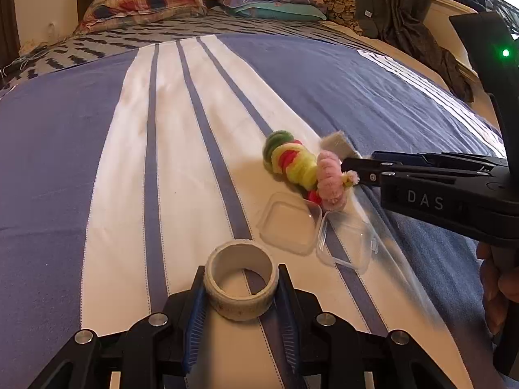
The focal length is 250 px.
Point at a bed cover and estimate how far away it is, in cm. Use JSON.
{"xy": [78, 200], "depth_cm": 16.0}
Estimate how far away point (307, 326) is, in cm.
7.6
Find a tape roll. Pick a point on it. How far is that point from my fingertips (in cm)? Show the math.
Where the fingertips would meet: pixel (243, 276), depth ~ 13.1 cm
Tape roll: pixel (236, 255), depth ~ 12.2 cm
Ahead = object depth - fingertip depth = 12.2 - 13.1 = -0.9 cm
Right of the fingertips ~ -0.3 cm
Down from the fingertips ~ -1.3 cm
Total distance = sqrt(ahead**2 + right**2 + down**2) = sqrt((-0.9)**2 + (-0.3)**2 + (-1.3)**2) = 1.6 cm
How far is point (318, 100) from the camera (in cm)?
28.4
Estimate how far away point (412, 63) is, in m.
0.74
